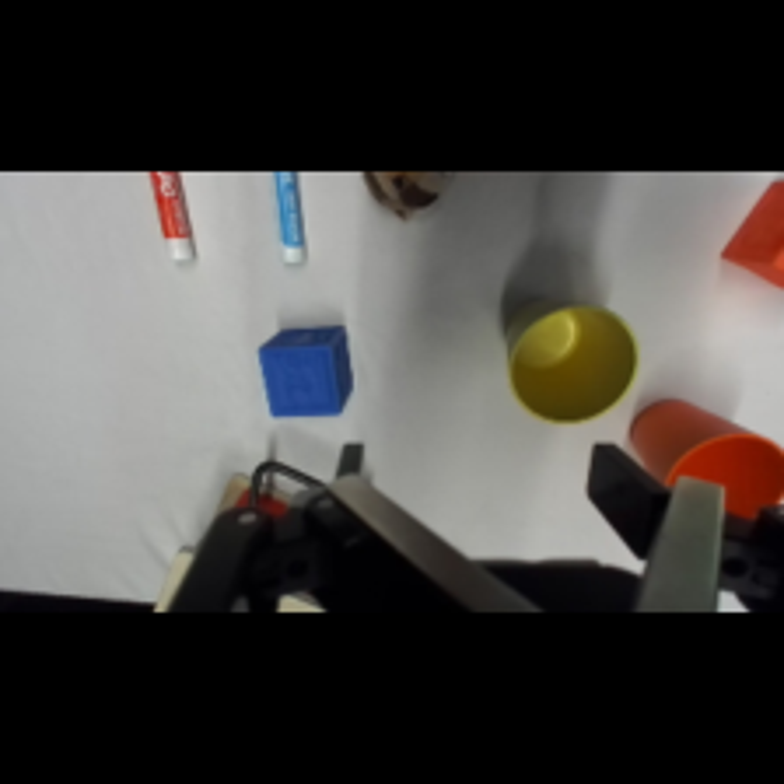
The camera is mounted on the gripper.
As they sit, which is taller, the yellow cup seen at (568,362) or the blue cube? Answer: The yellow cup.
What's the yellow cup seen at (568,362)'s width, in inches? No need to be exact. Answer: 4 inches.
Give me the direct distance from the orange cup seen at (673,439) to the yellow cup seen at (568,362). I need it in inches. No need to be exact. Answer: 4 inches.
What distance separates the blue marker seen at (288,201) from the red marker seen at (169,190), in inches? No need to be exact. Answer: 3 inches.
